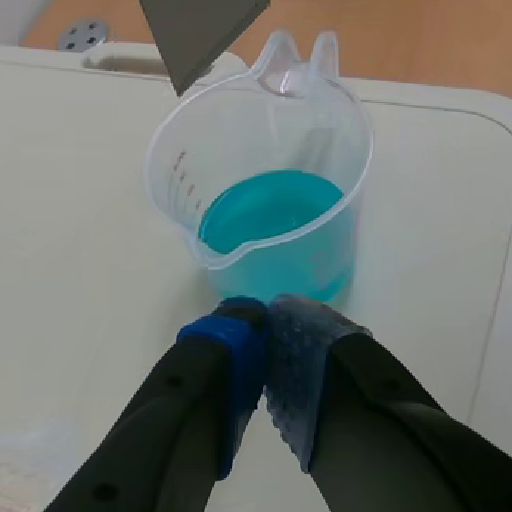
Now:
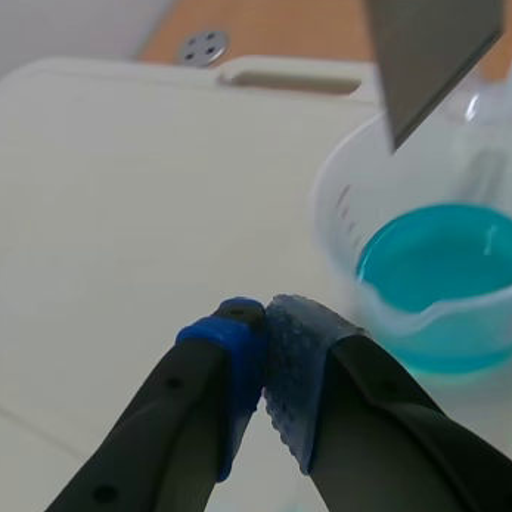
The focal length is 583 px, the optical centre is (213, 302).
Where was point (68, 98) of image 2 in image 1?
out of view
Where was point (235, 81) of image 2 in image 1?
[101, 65]
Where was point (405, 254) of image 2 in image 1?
[243, 215]
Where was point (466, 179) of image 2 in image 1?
[291, 147]
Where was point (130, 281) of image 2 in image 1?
[0, 253]
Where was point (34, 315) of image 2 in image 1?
out of view
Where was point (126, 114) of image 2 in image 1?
out of view
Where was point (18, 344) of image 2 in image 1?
out of view
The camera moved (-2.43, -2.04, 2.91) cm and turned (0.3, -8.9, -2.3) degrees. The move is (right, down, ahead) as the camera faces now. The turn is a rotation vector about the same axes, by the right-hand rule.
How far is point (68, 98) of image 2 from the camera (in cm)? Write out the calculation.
Same point in image 1: out of view, so can't triangulate
Depth ≈ 46.2 cm
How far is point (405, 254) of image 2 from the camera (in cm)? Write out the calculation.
Same point in image 1: (243, 215)
Lens distortion: small
With the camera's turn undone = (243, 215) rotated by (-0.3, 8.9, 2.3) degrees = (339, 219)
Disparity in x = 339 - 405 = -66 px
Pixels from centre = 339 - 213 = 126 px
Depth = (focal length · move right - pixels from centre · move ahead) / disparity = (583 · (-2.43) - 126 · 2.91) / (-66) = (-1416.69 - 366.66) / (-66) = -1783.35 / (-66) = 27.0 cm
